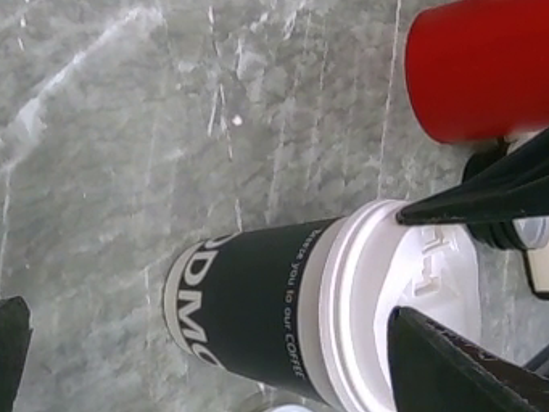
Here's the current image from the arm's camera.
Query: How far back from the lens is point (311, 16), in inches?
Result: roughly 15.7 inches
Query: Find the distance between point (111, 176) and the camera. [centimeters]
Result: roughly 28.7 centimeters
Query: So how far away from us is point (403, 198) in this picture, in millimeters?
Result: roughly 470 millimeters
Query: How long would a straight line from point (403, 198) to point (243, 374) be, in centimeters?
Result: roughly 23.2 centimeters
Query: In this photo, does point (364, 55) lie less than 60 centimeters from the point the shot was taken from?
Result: yes
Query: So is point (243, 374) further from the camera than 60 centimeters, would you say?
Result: no
